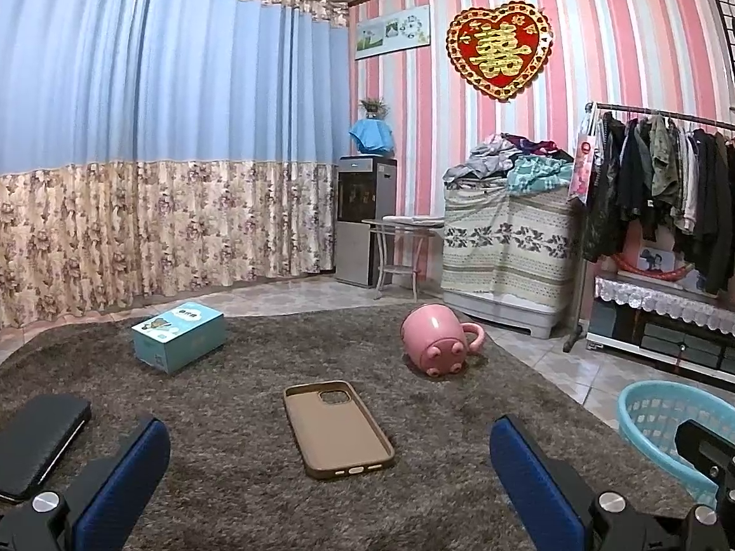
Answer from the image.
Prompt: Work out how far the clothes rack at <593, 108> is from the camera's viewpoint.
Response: 1.558 m

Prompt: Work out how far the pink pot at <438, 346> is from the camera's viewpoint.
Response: 0.443 m

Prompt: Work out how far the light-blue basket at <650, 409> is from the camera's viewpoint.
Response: 0.404 m

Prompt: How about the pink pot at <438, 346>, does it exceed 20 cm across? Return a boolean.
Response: False

